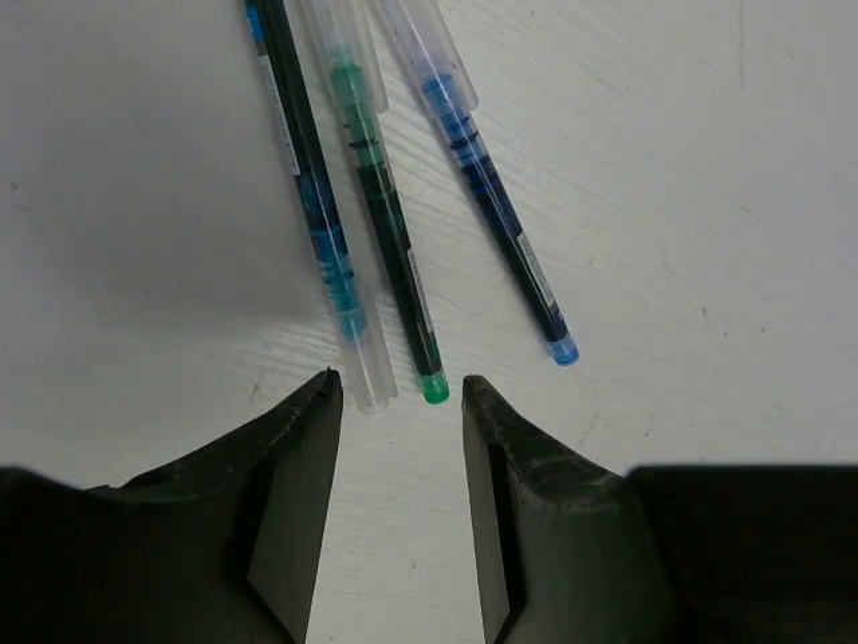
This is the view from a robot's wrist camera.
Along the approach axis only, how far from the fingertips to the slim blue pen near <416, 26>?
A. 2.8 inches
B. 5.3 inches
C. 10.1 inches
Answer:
A
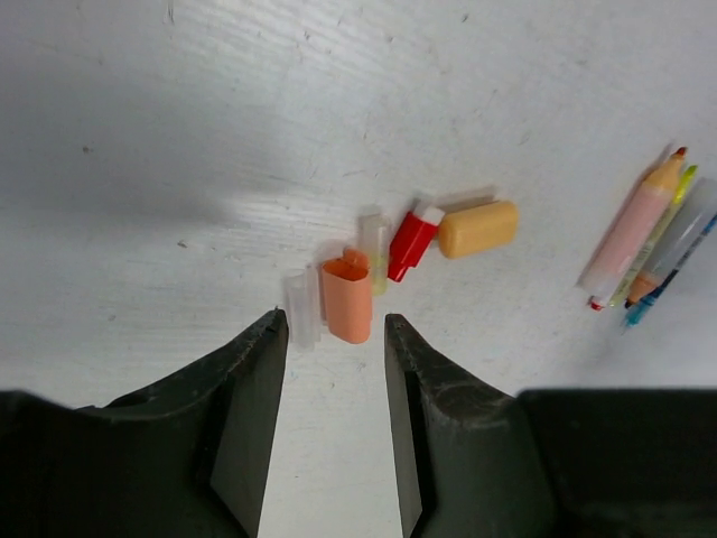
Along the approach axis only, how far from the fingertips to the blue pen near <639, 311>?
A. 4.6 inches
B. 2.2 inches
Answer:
A
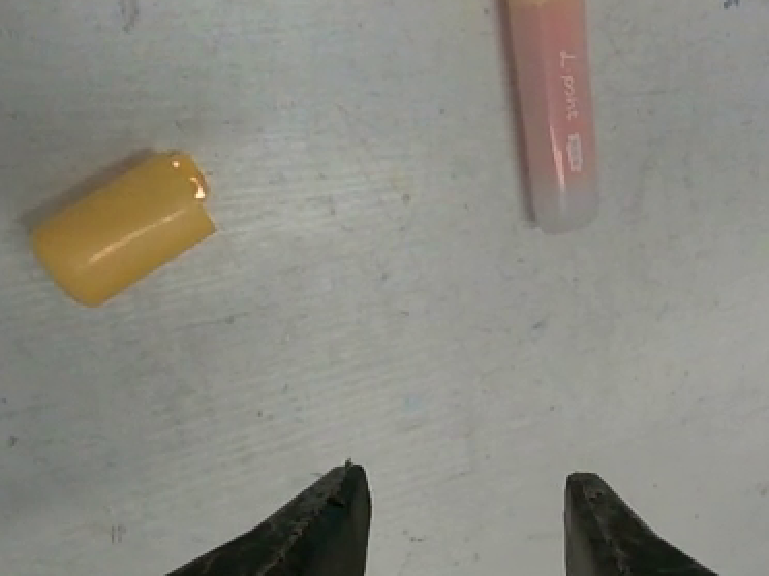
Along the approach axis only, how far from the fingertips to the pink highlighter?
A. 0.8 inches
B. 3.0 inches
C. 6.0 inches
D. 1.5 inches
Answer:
C
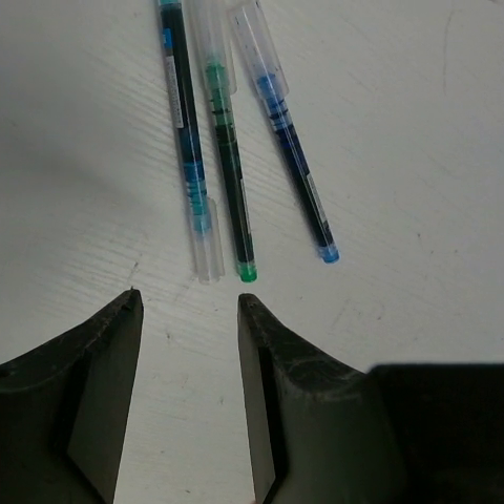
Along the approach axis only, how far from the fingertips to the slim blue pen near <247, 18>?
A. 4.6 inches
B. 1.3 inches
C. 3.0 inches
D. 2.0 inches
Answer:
A
